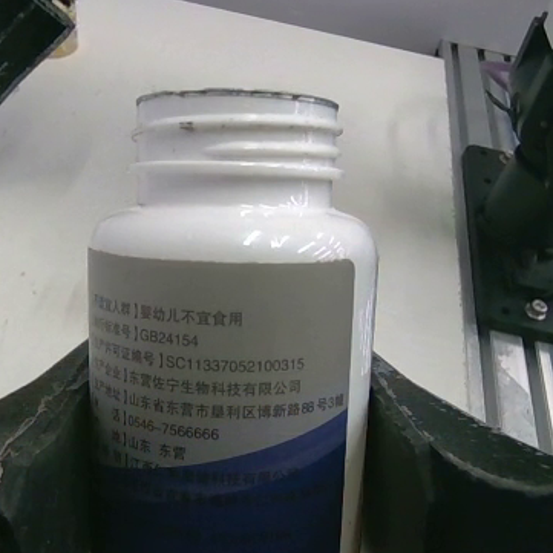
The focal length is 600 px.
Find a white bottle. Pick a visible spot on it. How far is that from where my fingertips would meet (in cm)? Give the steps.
Where the fingertips would meet: at (229, 348), depth ≈ 14.9 cm
White bottle: at (233, 284), depth ≈ 8.3 cm
Forward = object depth − fingertip depth = 8.3 − 14.9 = -6.6 cm
Right of the fingertips ≈ 0.1 cm
Down from the fingertips ≈ -1.7 cm
Straight-line distance = √(forward² + right² + down²) = √((-6.6)² + 0.1² + (-1.7)²) = 6.8 cm
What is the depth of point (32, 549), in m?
0.082
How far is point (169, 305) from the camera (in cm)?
8.5
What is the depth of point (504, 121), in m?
0.564
